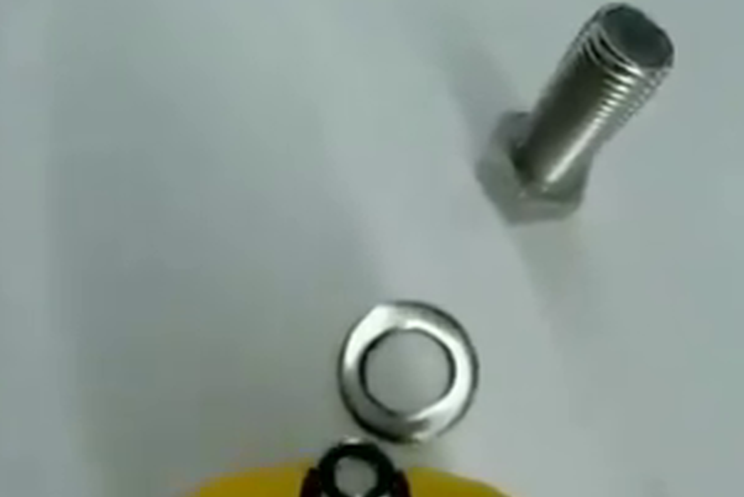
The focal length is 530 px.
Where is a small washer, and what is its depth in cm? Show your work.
Position in the image: (394, 317)
Opposite edges: (407, 302), (407, 441)
Span in pixels = 441 - 302 = 139 px
Real span ≈ 3.5 cm
Distance from the camera = focal length · real span / span in pixels = 530 · 3.5 / 139 = 13.3 cm
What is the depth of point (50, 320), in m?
0.130
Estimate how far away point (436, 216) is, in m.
0.138
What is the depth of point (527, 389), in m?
0.125
